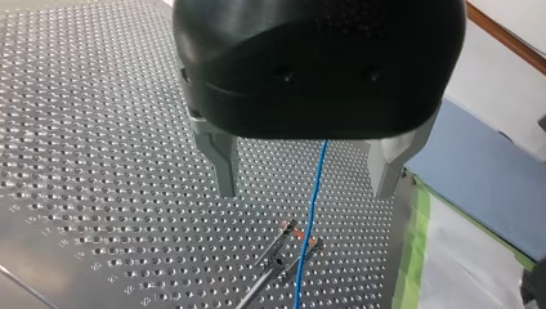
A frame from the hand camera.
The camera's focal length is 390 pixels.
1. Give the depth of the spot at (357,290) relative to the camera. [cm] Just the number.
54.8
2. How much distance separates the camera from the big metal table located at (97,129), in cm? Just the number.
52.7
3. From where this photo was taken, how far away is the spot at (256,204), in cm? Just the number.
57.7
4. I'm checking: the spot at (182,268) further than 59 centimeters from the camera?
No.
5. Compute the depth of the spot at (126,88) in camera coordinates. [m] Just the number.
0.626
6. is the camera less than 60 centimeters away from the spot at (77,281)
Yes.
